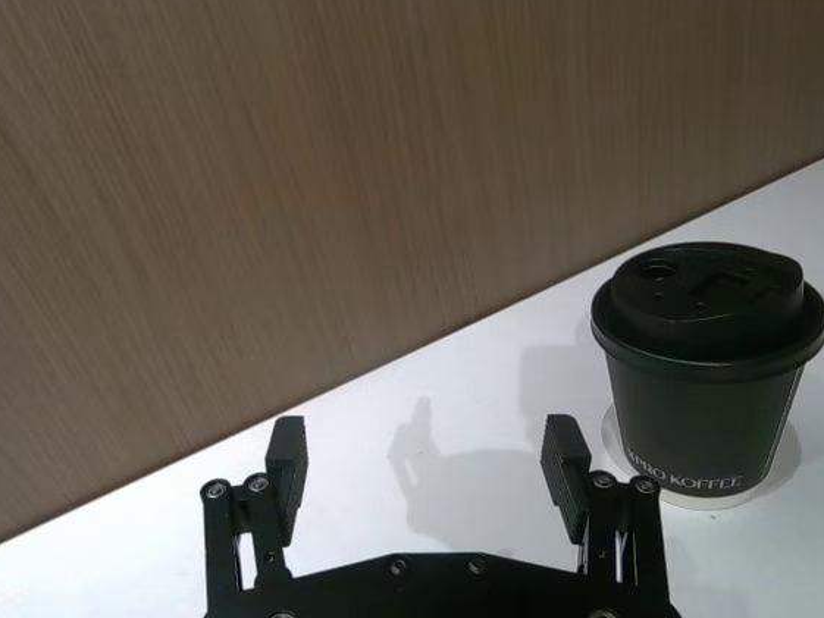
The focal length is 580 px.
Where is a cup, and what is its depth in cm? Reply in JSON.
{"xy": [707, 328], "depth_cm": 22.0}
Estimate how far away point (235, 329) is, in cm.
37.4
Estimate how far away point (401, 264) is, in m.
0.412
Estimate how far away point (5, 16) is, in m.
0.263
